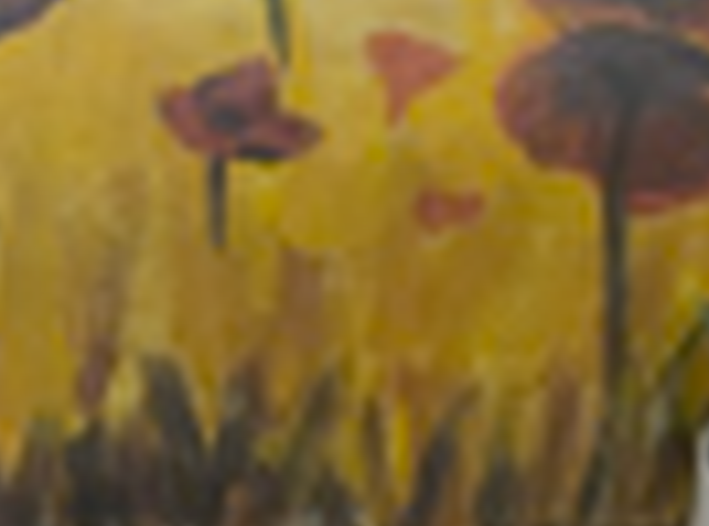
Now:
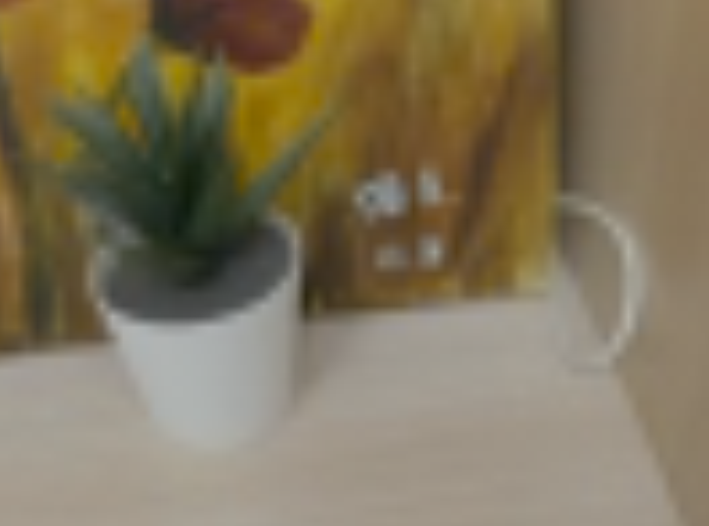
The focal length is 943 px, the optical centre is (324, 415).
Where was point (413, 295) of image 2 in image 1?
out of view
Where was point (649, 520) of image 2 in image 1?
out of view
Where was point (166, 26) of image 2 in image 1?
out of view
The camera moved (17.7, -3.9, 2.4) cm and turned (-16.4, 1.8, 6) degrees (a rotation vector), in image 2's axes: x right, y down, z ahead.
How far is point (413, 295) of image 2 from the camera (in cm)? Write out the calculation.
Same point in image 1: out of view, so can't triangulate
Depth by eye ~ 31.5 cm
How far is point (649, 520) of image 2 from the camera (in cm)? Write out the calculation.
Same point in image 1: out of view, so can't triangulate
Depth by eye ~ 25.8 cm
